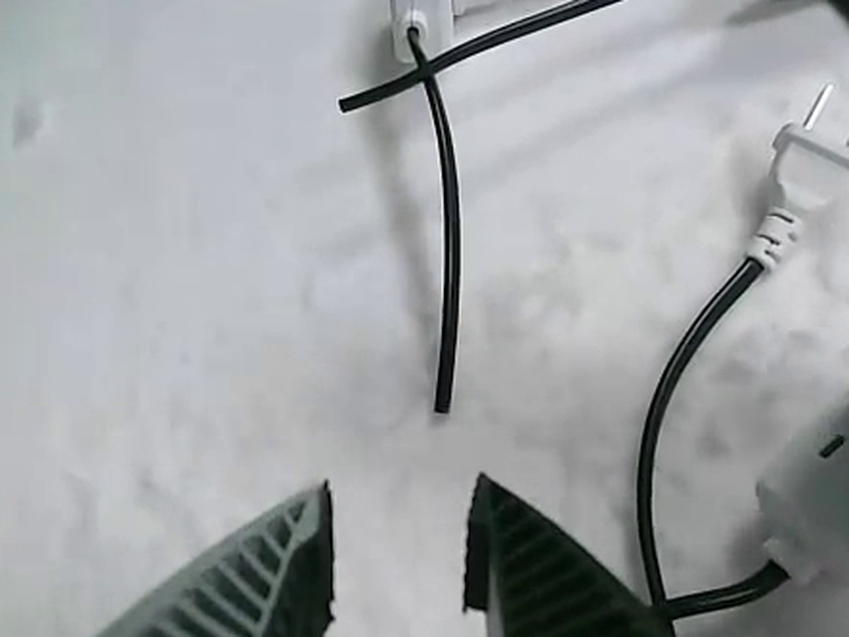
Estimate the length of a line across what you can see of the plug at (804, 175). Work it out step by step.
Actual size ≈ 2.1 cm
Edges: (773, 146), (833, 201)
Size in pixels = √((833 − 773)² + (201 − 146)²) = 81 px
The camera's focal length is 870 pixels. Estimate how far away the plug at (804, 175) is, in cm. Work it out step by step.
Depth = focal length × actual size / size in pixels = 870 × 2.1 / 81 = 22.6 cm
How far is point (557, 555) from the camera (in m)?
0.11
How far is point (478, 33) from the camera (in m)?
0.26
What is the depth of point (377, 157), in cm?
25.3
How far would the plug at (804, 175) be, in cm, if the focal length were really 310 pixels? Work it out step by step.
Depth = focal length × actual size / size in pixels = 310 × 2.1 / 81 = 8.0 cm
